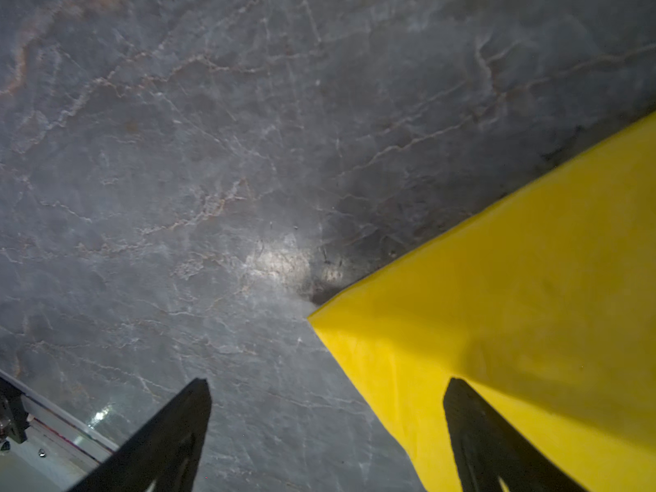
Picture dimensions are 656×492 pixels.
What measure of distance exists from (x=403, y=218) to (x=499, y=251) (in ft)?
0.102

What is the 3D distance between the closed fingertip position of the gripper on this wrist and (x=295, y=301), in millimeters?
40

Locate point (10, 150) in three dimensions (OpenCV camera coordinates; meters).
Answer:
(-0.196, -0.055, 0.167)

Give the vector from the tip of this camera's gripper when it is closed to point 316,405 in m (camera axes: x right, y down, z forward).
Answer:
(-0.004, 0.027, 0.044)

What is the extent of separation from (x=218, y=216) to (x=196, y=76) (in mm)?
54

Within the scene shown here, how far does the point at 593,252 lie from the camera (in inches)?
3.09

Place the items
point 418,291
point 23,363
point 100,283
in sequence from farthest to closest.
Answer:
point 23,363, point 100,283, point 418,291

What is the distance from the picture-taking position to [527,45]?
0.073m

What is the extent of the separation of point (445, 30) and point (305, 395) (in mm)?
150

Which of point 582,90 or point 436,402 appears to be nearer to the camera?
point 582,90

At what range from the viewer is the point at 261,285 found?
0.128 m

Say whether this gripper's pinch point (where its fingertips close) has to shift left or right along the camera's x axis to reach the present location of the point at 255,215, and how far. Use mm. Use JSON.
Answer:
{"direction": "left", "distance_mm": 30}

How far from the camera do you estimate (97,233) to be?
160 mm

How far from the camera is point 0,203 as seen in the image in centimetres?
18.9

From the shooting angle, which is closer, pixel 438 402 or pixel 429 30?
pixel 429 30

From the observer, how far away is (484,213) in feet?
0.290

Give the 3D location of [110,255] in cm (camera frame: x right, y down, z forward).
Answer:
(-12.8, 0.5, 16.2)

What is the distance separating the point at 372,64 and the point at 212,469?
24.3cm

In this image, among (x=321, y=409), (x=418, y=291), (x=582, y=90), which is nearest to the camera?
(x=582, y=90)

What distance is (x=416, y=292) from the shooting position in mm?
100

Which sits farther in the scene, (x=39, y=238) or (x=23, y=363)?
(x=23, y=363)

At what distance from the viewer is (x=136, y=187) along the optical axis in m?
0.138

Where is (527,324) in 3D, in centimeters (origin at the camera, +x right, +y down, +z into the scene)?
(6.3, 2.3, 8.9)

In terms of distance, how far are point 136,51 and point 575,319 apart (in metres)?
0.187

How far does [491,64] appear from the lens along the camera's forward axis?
7.6 cm

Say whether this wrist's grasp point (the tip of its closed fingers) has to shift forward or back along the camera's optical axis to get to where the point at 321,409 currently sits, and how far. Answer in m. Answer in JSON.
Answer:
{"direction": "forward", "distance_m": 0.044}

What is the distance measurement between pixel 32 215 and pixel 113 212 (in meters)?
0.083
